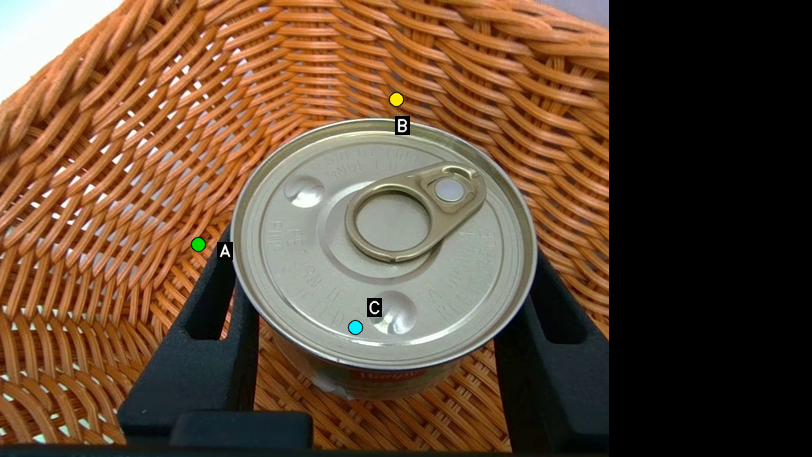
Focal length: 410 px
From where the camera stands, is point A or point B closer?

point B

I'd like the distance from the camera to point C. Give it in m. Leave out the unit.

0.082

